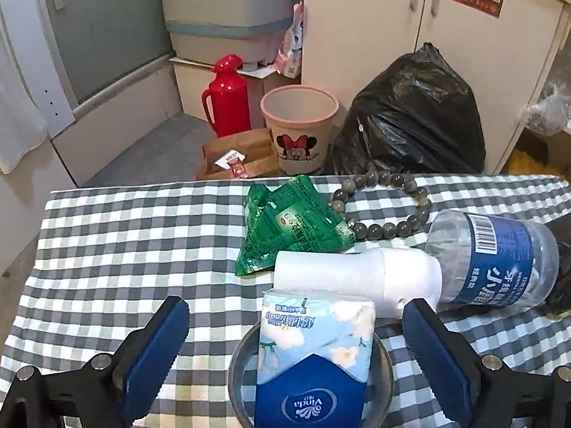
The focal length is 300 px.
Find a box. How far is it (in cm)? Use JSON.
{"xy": [261, 161], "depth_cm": 66.1}
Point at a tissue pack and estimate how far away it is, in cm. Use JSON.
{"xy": [315, 339], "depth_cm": 12.4}
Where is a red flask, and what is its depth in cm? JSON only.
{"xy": [226, 91], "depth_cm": 80.3}
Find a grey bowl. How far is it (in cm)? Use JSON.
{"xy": [242, 371], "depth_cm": 14.6}
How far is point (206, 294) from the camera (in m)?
0.18
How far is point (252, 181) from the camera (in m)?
0.24
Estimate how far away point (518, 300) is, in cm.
15.0
